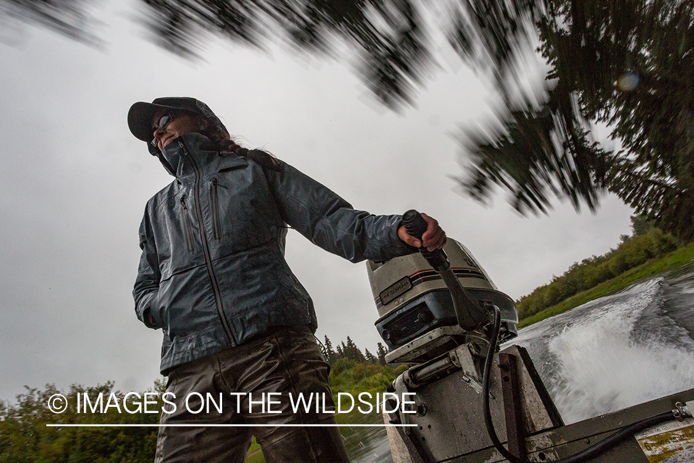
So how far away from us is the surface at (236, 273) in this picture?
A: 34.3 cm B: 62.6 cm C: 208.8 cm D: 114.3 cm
D: 114.3 cm

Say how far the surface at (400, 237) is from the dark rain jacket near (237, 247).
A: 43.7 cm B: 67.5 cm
A: 43.7 cm

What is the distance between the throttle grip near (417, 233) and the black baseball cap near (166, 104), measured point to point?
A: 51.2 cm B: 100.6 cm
B: 100.6 cm

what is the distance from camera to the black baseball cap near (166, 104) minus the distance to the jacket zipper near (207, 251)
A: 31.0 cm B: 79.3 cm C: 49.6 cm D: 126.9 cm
A: 31.0 cm

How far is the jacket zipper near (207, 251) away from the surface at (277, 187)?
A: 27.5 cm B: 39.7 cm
A: 27.5 cm

